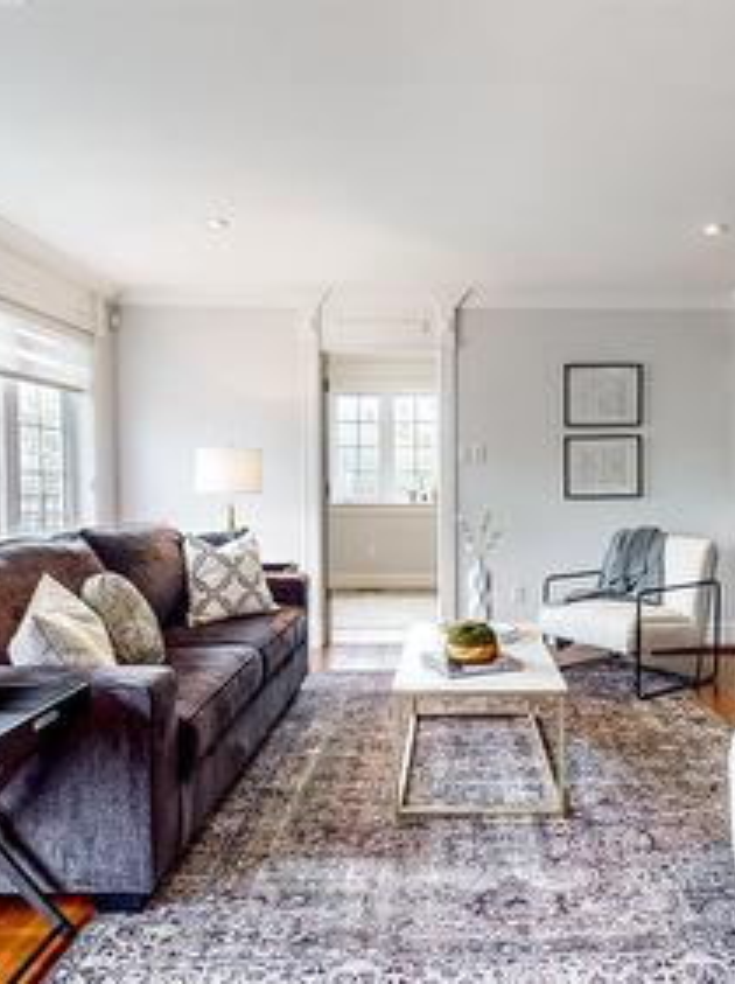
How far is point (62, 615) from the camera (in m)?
2.465
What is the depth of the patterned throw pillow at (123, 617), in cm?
294.1
